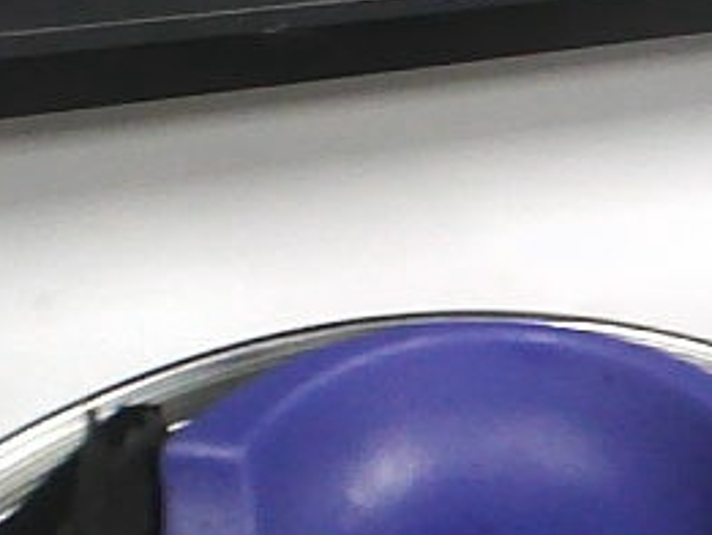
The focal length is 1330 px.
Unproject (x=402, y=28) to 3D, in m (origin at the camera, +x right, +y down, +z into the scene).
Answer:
(0.012, -0.062, 0.342)

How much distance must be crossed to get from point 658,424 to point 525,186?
0.350 meters

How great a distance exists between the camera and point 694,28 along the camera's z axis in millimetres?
373

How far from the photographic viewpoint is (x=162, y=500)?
3.68 inches

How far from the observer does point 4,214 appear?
1.313 ft

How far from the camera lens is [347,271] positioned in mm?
439

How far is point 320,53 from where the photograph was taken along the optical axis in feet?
1.118

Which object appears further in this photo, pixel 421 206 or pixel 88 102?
pixel 421 206

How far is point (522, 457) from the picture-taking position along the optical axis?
0.331 feet

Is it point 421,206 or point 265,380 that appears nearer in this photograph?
point 265,380

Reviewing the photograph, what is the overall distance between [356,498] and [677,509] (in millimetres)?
23

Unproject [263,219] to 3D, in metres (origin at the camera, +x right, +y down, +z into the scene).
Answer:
(-0.029, -0.015, 0.424)

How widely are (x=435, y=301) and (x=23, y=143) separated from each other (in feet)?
0.468

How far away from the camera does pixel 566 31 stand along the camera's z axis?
0.359m

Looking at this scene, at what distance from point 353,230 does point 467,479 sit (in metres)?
0.335

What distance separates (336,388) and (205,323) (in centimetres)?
33.4

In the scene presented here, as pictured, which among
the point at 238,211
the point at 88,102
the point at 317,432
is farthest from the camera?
the point at 238,211

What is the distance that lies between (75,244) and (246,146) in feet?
0.189

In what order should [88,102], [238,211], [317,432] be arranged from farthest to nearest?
[238,211], [88,102], [317,432]

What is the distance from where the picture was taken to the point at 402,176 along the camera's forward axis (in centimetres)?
43.2

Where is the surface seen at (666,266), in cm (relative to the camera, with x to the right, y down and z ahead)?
(11.1, 0.0, 47.3)

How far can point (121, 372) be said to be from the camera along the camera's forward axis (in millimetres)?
429
